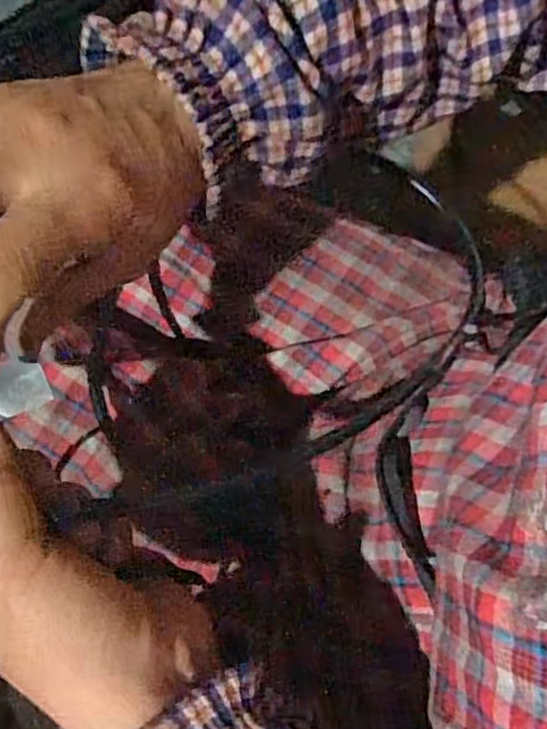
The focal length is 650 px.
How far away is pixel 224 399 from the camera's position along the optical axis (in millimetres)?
389

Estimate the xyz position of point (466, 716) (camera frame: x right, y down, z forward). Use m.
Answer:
(0.065, 0.121, 0.217)

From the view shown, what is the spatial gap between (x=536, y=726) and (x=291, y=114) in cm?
21.8

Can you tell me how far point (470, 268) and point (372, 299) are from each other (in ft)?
0.262

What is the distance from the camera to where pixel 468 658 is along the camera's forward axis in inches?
8.60

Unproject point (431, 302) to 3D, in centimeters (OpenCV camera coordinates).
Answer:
(9.4, -3.3, 42.5)

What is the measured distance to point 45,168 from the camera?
20.1cm

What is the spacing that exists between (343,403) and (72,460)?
0.506ft

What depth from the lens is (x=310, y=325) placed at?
0.413 m

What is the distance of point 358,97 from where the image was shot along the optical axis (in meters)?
0.296

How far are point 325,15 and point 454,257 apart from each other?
228 mm

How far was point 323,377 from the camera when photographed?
397mm

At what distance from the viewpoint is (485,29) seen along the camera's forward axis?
303 millimetres

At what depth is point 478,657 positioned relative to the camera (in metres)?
0.211

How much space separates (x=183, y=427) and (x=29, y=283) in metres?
0.195

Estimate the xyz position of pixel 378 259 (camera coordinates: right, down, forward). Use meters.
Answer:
(0.062, -0.061, 0.431)

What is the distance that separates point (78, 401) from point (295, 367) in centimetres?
13.2

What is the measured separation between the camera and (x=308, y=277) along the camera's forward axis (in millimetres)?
414
